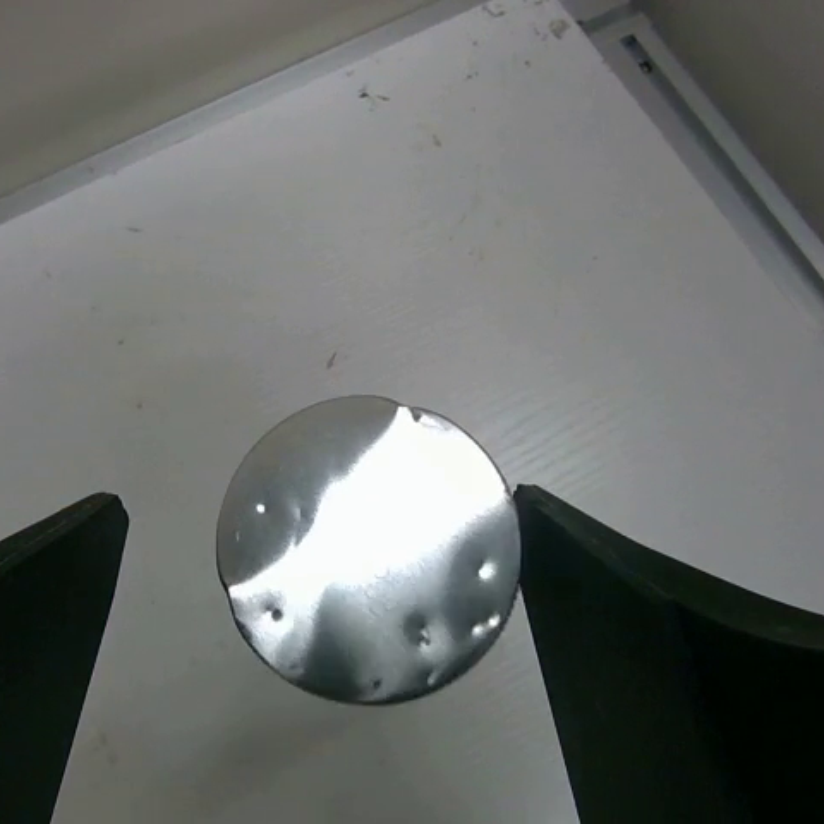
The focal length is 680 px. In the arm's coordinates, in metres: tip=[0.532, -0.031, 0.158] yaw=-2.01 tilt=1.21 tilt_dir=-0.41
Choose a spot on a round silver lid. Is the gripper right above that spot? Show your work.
Round silver lid: at (371, 551)
Spot straight below the gripper: (315, 505)
Error right in the image ≈ 0.013 m
Error up in the image ≈ -0.014 m
Image right, in the arm's axes = (cos(yaw), sin(yaw)) = (cos(-2.01), sin(-2.01)) = (-0.425, -0.905)
Image up, in the arm's axes = (-sin(yaw), cos(yaw)) = (0.905, -0.425)
Move = error right × image right + error up × image up = 0.013 × (-0.425, -0.905) + (-0.014) × (0.905, -0.425) = (-0.018, -0.006) m
Goal = tip + move = (0.532, -0.031) + (-0.018, -0.006) = (0.514, -0.037) m
Distance to move = √((-0.018)² + (-0.006)²) = 0.019 m
Lined up (within 0.02 m)? 0.019 < 0.02, so yes
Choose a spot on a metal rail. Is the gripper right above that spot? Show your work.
Metal rail: at (747, 155)
Spot straight below the gripper: (315, 505)
Error right in the image ≈ 0.193 m
Error up in the image ≈ 0.193 m
Image right, in the arm's axes = (cos(yaw), sin(yaw)) = (cos(-2.01), sin(-2.01)) = (-0.425, -0.905)
Image up, in the arm's axes = (-sin(yaw), cos(yaw)) = (0.905, -0.425)
Move = error right × image right + error up × image up = 0.193 × (-0.425, -0.905) + 0.193 × (0.905, -0.425) = (0.093, -0.257) m
Goal = tip + move = (0.532, -0.031) + (0.093, -0.257) = (0.625, -0.288) m
Distance to move = √(0.093² + (-0.257)²) = 0.273 m
Lined up (within 0.02 m)? 0.273 ≥ 0.02, so no
